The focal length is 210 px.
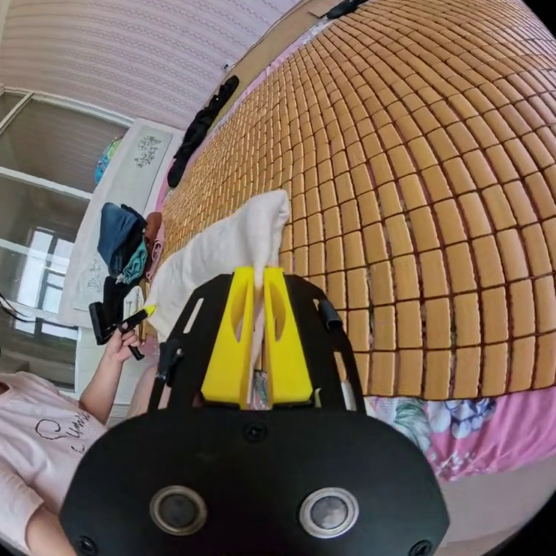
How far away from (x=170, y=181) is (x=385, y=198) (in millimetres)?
1203

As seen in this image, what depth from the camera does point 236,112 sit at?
578 millimetres

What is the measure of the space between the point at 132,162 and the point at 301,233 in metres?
1.70

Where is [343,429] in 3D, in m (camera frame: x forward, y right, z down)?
(0.046, 0.018, 0.040)

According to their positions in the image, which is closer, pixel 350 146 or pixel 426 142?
pixel 426 142

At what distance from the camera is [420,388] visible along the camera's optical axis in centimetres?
13.2

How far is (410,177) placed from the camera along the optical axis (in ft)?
0.54

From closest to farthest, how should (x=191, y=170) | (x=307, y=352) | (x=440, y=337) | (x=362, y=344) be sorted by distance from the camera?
1. (x=307, y=352)
2. (x=440, y=337)
3. (x=362, y=344)
4. (x=191, y=170)

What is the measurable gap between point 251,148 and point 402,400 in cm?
50.1

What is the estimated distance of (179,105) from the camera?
50.43 inches

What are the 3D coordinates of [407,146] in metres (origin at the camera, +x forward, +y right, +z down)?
(0.166, 0.136, -0.130)

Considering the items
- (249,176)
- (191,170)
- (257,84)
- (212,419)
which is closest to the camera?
(212,419)

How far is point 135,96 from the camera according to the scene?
3.485 feet

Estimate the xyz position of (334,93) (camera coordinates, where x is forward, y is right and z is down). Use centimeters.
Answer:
(25.3, 10.0, -29.3)

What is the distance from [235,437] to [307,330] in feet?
0.15

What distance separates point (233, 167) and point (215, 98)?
831mm

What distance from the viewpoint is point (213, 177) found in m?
0.56

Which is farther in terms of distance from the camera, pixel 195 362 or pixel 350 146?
pixel 350 146

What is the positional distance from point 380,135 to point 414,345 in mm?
216

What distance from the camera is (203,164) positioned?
0.70 m

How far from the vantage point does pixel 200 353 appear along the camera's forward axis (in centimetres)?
6.9

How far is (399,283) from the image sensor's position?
0.537ft

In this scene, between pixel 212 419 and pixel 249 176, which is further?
pixel 249 176
